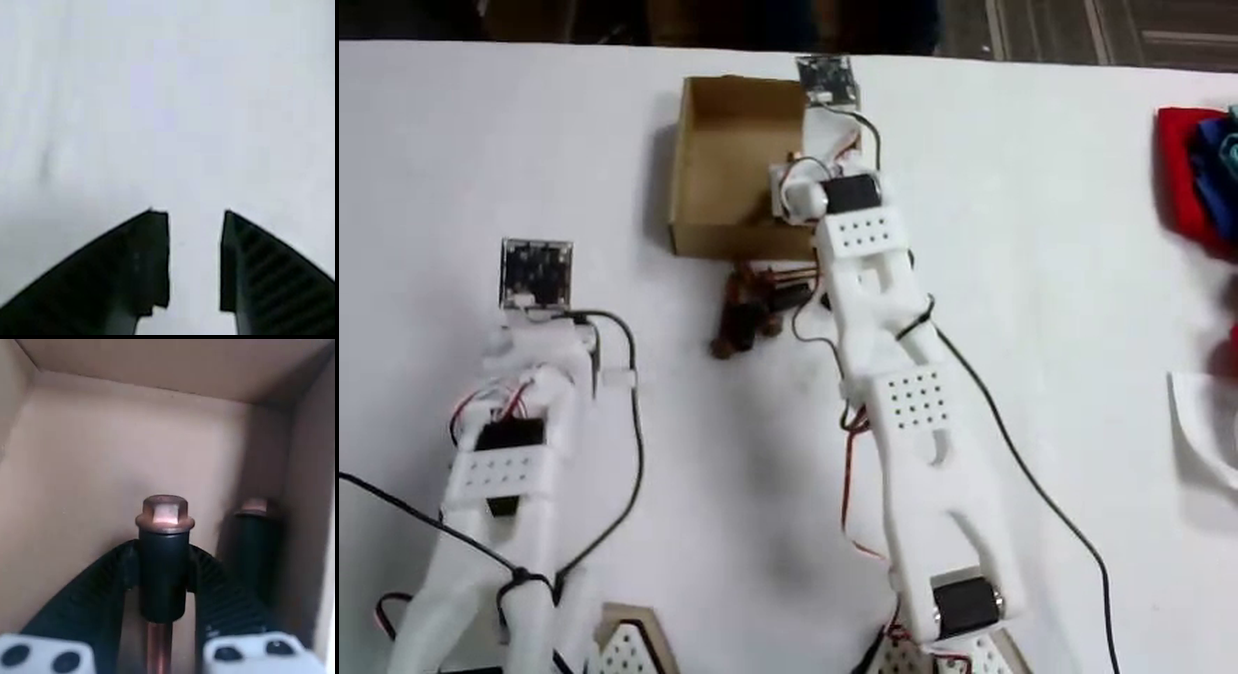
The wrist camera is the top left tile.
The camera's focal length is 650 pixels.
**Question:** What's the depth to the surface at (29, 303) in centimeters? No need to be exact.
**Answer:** ~11 centimeters

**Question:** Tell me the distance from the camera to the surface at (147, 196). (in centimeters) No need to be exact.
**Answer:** ~20 centimeters

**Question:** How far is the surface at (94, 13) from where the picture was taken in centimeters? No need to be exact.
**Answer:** ~24 centimeters

